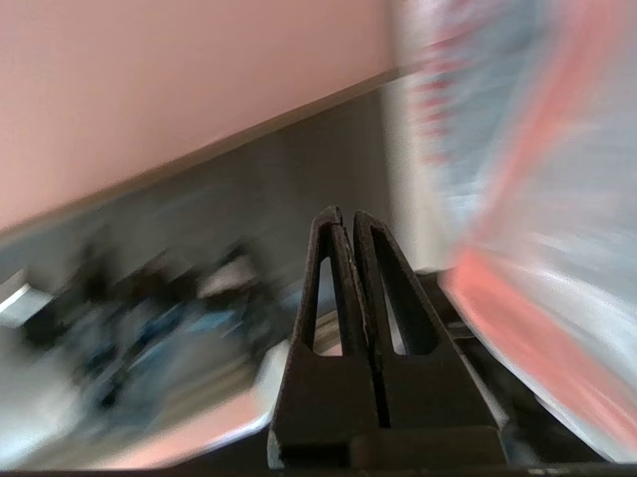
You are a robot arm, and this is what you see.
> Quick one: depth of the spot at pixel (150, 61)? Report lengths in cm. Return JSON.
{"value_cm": 61.6}
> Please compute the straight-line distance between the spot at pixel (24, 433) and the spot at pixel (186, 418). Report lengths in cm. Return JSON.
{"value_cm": 33.1}
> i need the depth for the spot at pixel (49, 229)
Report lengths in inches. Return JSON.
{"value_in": 26.9}
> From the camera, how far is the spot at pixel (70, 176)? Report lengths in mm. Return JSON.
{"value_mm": 654}
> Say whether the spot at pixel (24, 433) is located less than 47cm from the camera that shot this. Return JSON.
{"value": false}
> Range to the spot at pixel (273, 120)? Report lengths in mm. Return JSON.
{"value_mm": 768}
